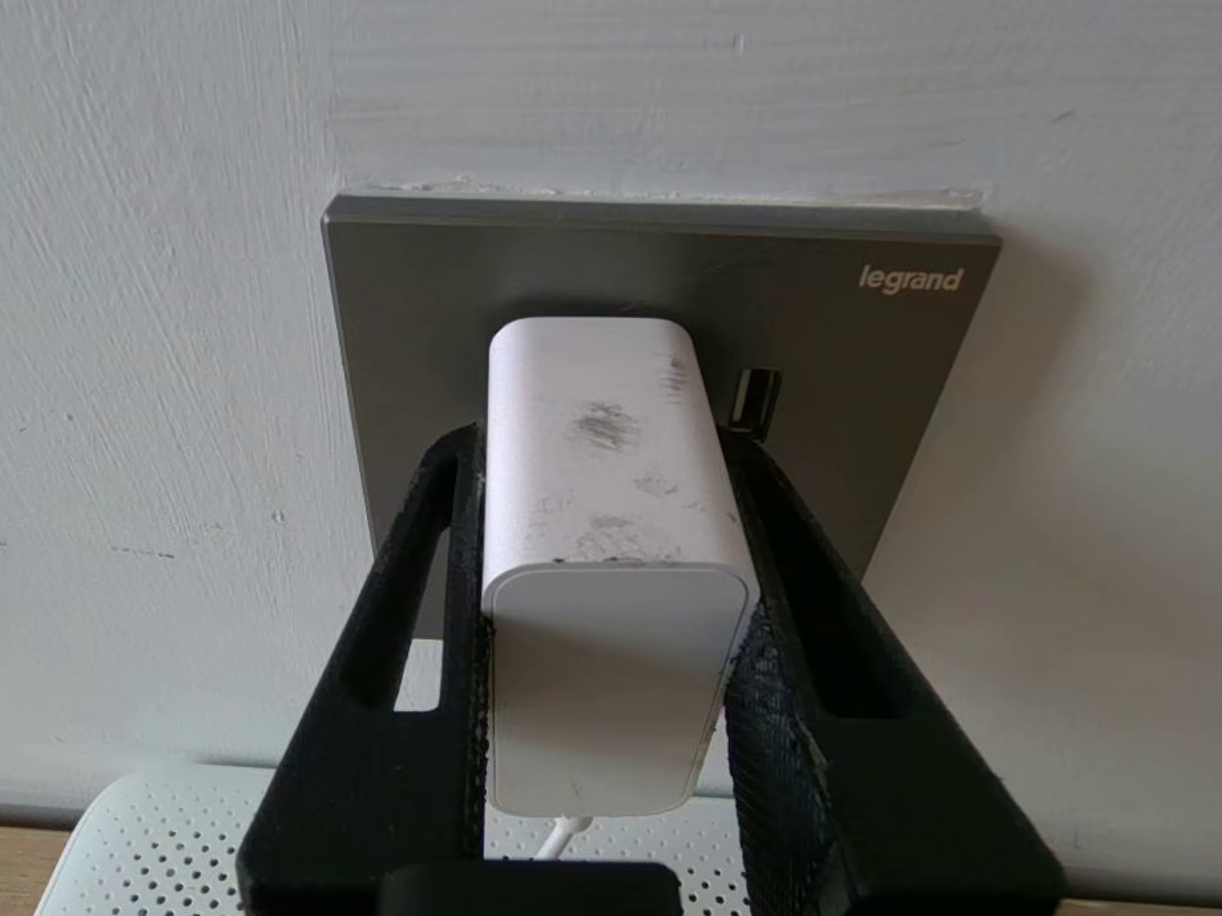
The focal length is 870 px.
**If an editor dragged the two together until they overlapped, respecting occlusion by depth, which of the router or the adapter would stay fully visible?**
the adapter

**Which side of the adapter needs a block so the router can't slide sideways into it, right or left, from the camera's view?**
left

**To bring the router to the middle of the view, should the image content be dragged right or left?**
right

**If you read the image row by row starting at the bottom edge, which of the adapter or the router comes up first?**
the router

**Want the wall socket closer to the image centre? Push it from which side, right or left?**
right

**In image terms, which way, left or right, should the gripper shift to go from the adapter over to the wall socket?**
right

